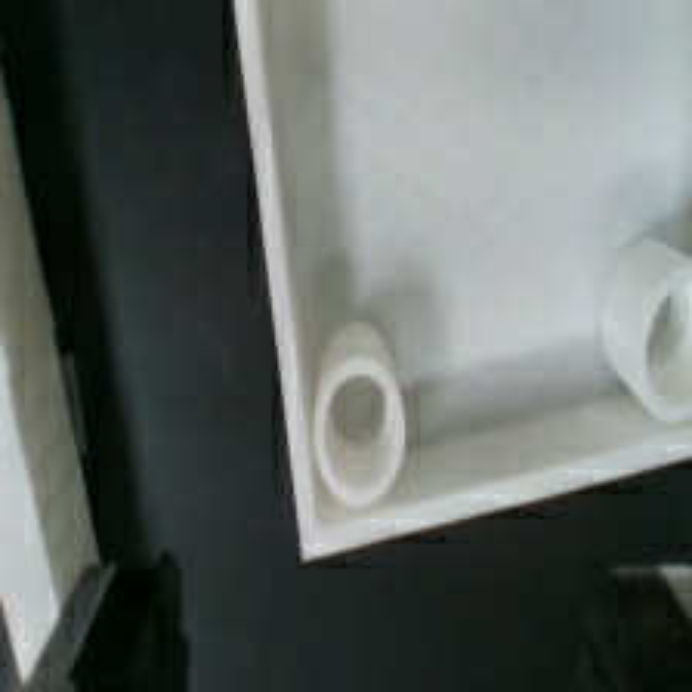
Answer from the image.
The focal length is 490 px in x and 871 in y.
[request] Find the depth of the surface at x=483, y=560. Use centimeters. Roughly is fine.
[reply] The surface at x=483, y=560 lies at roughly 22 centimeters from the camera.
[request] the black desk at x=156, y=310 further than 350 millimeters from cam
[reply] No
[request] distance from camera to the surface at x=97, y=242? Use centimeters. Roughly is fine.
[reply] The range from the camera to the surface at x=97, y=242 is 19 centimeters.
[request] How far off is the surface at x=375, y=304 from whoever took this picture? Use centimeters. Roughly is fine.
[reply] From the lens, the surface at x=375, y=304 is about 19 centimeters away.
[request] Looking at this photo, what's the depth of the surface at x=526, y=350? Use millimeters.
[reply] The distance from the camera to the surface at x=526, y=350 is 199 millimeters.
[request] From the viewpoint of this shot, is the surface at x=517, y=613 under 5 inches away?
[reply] No
